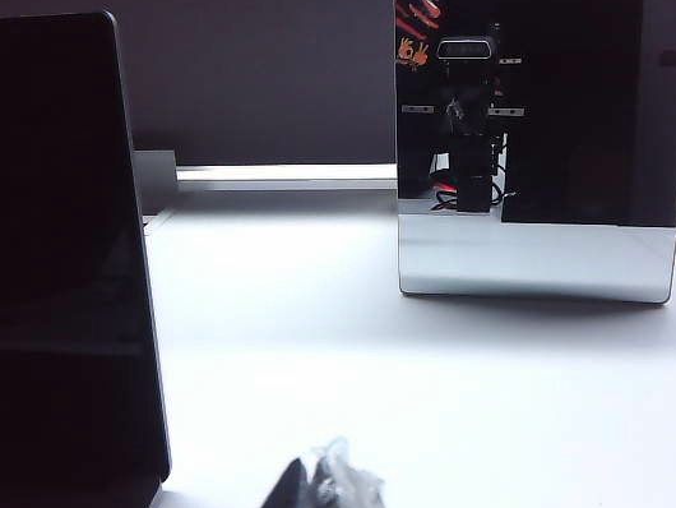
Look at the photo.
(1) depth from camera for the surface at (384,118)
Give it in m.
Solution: Approximately 0.659 m.
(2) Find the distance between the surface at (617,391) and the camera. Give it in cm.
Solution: Approximately 34.8 cm.
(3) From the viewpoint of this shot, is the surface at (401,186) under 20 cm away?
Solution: No.
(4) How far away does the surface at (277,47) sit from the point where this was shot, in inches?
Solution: Approximately 25.3 in.
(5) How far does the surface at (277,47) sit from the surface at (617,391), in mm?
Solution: Approximately 491 mm.
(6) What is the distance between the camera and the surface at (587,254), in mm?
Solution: Approximately 422 mm.
